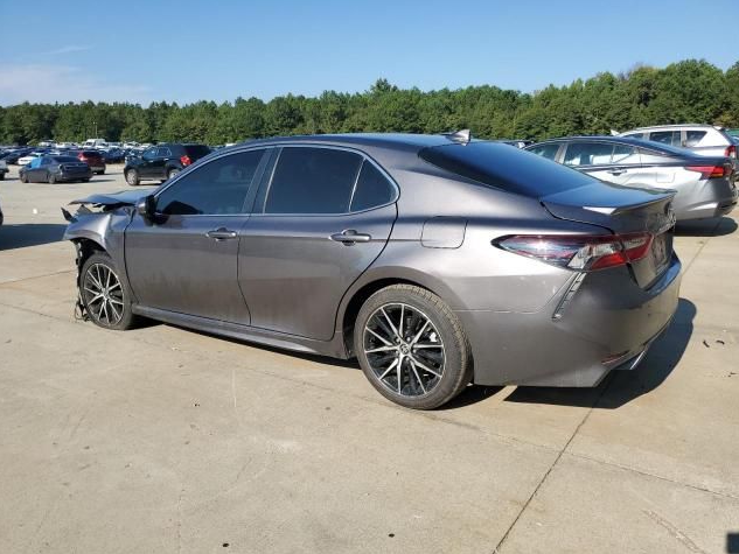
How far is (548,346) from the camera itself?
3302 millimetres

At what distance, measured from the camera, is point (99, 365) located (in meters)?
4.76

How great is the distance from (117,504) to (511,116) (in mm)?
74099

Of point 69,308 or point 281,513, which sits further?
point 69,308

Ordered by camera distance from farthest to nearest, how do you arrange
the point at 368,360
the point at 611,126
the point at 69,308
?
the point at 611,126, the point at 69,308, the point at 368,360

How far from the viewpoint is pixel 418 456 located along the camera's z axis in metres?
3.26

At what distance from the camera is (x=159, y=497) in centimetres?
299

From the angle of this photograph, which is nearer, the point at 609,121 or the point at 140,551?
the point at 140,551

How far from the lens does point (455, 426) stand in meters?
3.58

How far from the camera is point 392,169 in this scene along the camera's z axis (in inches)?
153

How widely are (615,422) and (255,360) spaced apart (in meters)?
2.54

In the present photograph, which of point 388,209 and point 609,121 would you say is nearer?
point 388,209

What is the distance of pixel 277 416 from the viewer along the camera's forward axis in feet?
12.4

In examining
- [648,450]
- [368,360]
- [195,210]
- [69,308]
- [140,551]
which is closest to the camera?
[140,551]

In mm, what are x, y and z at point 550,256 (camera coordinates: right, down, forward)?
(928, -108, 3245)

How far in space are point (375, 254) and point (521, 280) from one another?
2.95ft

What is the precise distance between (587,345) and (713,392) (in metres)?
1.28

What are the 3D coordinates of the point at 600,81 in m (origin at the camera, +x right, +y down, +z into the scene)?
(25.53, -21.67, 69.86)

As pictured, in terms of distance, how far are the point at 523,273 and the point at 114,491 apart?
230 centimetres

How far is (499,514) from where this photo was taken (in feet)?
9.04

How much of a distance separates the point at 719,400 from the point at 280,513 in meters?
2.72

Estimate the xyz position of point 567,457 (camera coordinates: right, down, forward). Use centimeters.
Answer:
(101, 92, 321)

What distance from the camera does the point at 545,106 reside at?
65.9m
